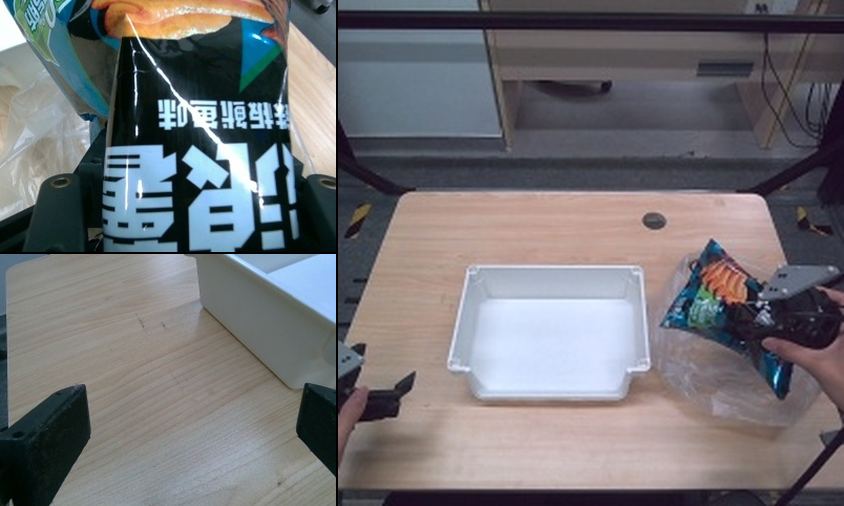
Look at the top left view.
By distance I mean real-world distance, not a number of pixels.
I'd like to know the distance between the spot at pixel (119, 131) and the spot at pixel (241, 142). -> 33 millimetres
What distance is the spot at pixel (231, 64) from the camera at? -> 65 millimetres
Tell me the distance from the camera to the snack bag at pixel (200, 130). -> 61 millimetres
